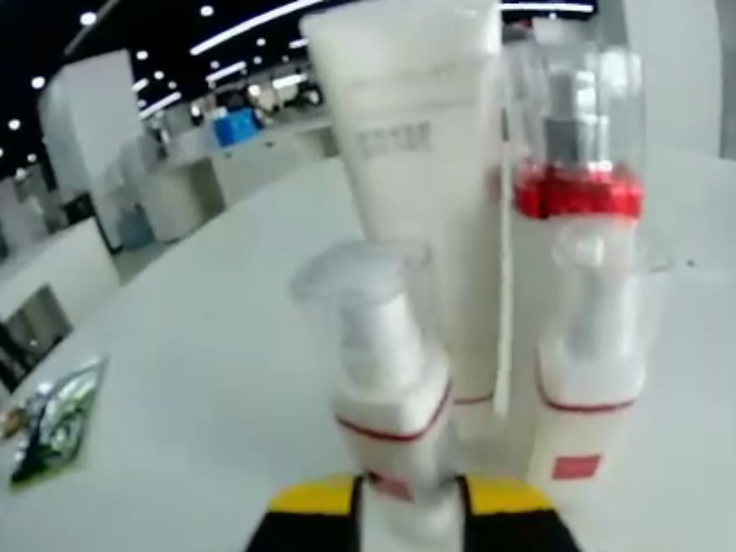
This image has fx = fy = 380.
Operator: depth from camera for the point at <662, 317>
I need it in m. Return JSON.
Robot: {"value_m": 0.208}
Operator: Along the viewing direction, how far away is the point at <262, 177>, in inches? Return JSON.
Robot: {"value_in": 101.5}
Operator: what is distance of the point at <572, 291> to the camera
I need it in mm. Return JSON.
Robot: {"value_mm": 75}
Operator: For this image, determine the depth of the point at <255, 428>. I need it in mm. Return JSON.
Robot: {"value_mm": 209}
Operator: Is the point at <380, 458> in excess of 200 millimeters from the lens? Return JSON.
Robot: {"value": false}
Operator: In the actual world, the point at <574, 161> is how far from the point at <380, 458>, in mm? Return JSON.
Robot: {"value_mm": 92}
